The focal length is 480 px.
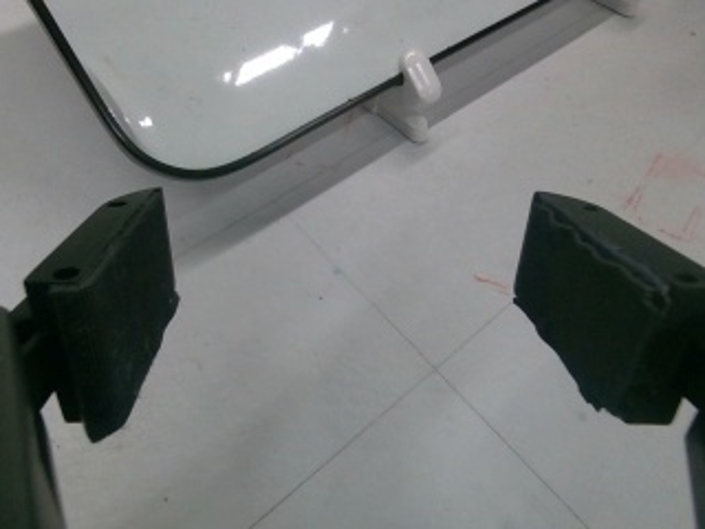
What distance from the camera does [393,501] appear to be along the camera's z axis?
0.14 m

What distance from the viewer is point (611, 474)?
15.0 centimetres

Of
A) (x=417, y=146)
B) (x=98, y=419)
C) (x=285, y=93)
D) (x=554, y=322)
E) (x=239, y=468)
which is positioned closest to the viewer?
(x=98, y=419)

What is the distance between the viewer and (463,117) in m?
0.23

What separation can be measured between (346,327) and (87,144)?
14.7 cm

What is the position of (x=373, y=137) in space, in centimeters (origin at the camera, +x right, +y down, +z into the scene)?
(0.9, -5.8, 22.2)

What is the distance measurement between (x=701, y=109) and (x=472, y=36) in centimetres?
12.6

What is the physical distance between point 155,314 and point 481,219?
5.67 inches

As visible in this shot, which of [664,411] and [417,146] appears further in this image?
[417,146]

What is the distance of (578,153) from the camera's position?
226 millimetres

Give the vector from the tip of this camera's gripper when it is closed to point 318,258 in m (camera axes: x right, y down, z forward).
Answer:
(-0.010, 0.002, 0.076)

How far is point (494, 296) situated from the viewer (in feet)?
0.59

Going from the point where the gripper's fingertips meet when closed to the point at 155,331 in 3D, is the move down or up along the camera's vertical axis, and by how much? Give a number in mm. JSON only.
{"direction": "down", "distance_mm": 18}

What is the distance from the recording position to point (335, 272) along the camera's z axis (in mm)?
181

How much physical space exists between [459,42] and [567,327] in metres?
0.16

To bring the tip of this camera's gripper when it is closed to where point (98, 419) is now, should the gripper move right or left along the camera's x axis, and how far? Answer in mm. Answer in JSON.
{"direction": "left", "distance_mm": 38}

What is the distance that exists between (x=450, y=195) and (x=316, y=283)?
0.07 meters

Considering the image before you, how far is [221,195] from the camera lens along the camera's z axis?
197mm

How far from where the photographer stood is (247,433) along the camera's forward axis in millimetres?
147

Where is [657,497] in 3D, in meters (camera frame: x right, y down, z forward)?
(0.090, 0.069, 0.148)

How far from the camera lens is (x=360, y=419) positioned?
152 millimetres

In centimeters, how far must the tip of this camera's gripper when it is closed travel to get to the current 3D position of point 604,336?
5.4

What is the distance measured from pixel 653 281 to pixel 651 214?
0.507ft

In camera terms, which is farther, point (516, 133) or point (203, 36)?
point (516, 133)

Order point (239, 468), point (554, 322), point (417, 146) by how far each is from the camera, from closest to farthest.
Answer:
point (554, 322), point (239, 468), point (417, 146)

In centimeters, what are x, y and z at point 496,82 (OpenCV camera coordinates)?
(7.3, -9.3, 25.0)
